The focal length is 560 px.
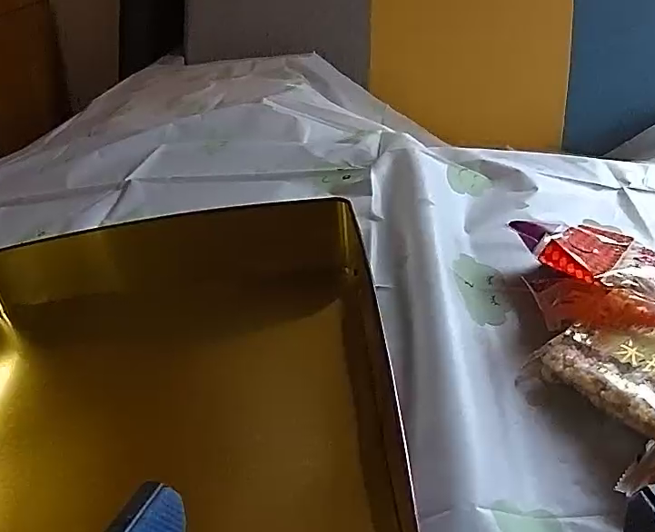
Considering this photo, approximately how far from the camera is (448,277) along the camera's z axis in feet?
1.095

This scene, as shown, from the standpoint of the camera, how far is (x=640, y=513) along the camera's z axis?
90 millimetres

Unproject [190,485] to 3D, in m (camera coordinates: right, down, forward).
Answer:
(-0.067, 0.102, 0.245)

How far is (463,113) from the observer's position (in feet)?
3.286

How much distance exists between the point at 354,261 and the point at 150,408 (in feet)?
0.491

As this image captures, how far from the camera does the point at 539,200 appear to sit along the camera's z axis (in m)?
0.436

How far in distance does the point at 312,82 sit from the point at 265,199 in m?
0.468

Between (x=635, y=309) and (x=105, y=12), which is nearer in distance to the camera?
(x=635, y=309)

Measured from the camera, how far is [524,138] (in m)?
1.002

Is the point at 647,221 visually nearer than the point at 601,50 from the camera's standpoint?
Yes

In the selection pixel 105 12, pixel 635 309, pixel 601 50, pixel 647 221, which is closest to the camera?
pixel 635 309

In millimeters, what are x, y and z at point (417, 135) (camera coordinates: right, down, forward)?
(148, -223, 922)

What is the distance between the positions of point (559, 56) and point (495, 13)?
0.144 metres

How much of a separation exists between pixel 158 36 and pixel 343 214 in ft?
3.210

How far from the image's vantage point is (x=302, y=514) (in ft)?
0.744

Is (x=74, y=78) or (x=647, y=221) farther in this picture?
(x=74, y=78)

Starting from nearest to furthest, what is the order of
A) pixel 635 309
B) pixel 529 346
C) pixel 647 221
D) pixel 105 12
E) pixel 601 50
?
pixel 635 309
pixel 529 346
pixel 647 221
pixel 601 50
pixel 105 12

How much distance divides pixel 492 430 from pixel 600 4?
95.1 cm

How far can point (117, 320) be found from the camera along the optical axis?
34.9 cm

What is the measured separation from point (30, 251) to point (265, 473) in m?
0.237

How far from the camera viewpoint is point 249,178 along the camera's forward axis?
49.8 centimetres

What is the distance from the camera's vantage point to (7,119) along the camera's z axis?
116.5cm

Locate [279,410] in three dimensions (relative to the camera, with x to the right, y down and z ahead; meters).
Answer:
(-0.025, 0.073, 0.278)
